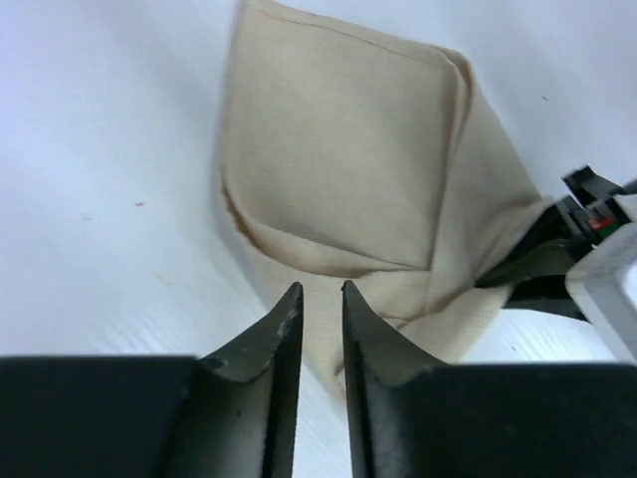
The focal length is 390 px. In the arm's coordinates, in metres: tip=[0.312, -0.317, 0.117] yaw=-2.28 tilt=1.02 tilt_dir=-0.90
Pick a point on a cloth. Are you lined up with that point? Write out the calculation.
Cloth: pixel (372, 169)
Going straight down, the gripper lands at: (273, 288)
Error right in the image: about 0.070 m
Error up in the image: about 0.083 m
Image right, in the arm's axes = (cos(yaw), sin(yaw)) = (cos(-2.28), sin(-2.28)) = (-0.651, -0.759)
Image up, in the arm's axes = (-sin(yaw), cos(yaw)) = (0.759, -0.651)
Move = error right * image right + error up * image up = 0.070 * (-0.651, -0.759) + 0.083 * (0.759, -0.651) = (0.017, -0.107) m
New position = tip + move = (0.312, -0.317) + (0.017, -0.107) = (0.329, -0.424) m
Distance to move = sqrt(0.017^2 + (-0.107)^2) = 0.108 m
Lined up (within 0.02 m)? 0.108 >= 0.02, so no
